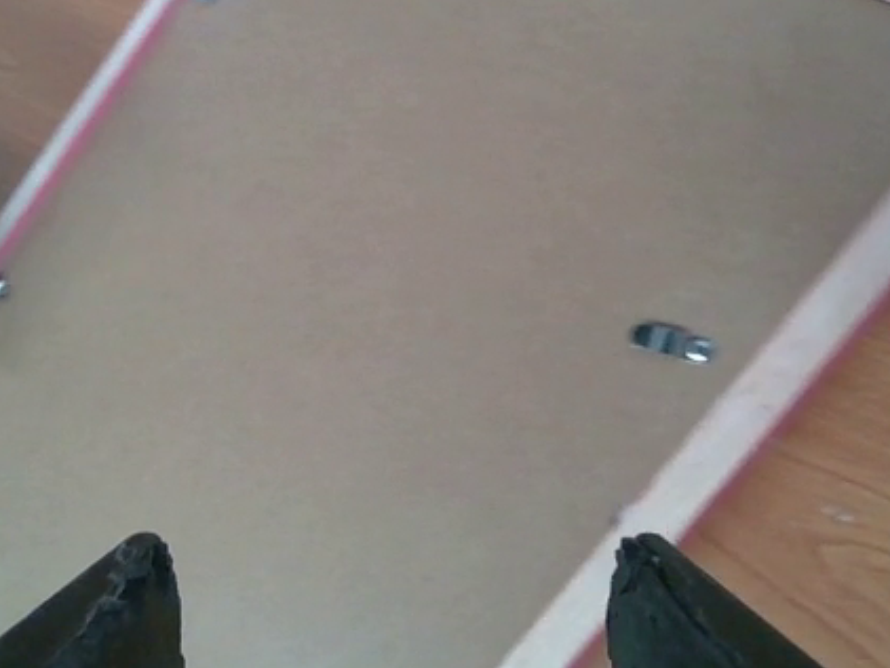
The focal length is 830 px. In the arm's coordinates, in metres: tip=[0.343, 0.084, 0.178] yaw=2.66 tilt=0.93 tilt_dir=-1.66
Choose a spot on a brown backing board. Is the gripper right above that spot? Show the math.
Brown backing board: at (332, 287)
Going straight down, the gripper lands at: (668, 577)
Offset right in the picture ≈ -0.114 m
Offset up in the picture ≈ 0.108 m
Picture right, in the arm's axes = (cos(yaw), sin(yaw)) = (cos(2.66), sin(2.66)) = (-0.886, 0.463)
Picture up, in the arm's axes = (-sin(yaw), cos(yaw)) = (-0.463, -0.886)
Move = offset right × picture right + offset up × picture up = -0.114 × (-0.886, 0.463) + 0.108 × (-0.463, -0.886) = (0.051, -0.148) m
Target = tip + move = (0.343, 0.084) + (0.051, -0.148) = (0.394, -0.064) m
Length of the move = √(0.051² + (-0.148)²) = 0.157 m
Lined up (within 0.02 m)? 0.157 ≥ 0.02, so no
